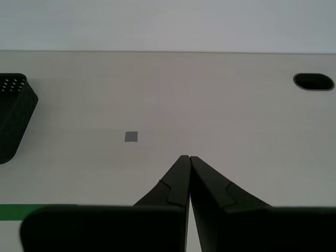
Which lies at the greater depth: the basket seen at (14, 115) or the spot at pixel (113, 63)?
spot at pixel (113, 63)

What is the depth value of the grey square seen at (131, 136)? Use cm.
42.0

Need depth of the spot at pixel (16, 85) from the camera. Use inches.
17.3

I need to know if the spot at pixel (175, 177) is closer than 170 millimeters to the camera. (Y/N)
Y

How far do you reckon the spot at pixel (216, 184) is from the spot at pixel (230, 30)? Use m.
0.538

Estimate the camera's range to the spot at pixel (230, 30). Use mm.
517

